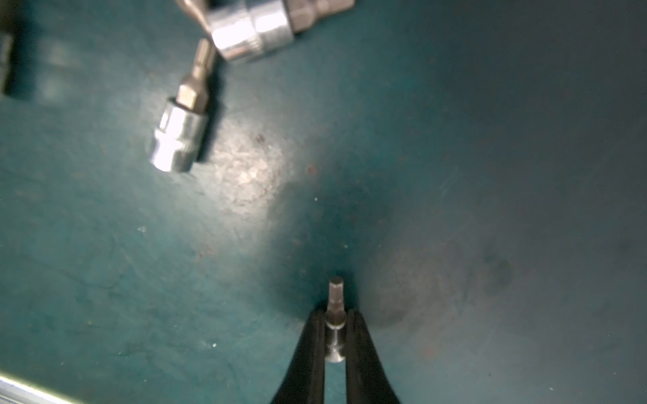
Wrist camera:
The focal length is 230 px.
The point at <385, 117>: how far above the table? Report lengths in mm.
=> Its height is 0 mm.
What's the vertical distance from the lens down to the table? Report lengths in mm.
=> The camera is at 75 mm.
